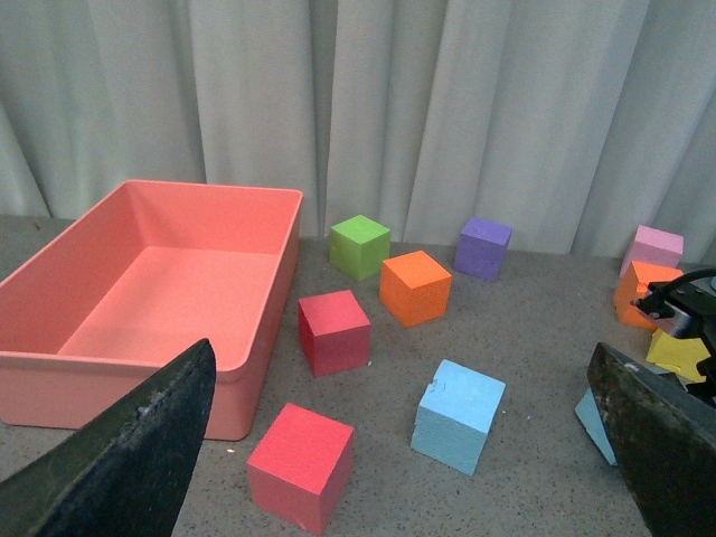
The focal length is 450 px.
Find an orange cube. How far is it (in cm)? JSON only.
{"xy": [416, 282], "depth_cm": 51.3}
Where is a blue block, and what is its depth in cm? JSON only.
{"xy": [461, 399], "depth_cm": 37.0}
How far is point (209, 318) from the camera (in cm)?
53.2
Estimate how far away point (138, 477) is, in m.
0.071
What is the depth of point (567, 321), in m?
0.565
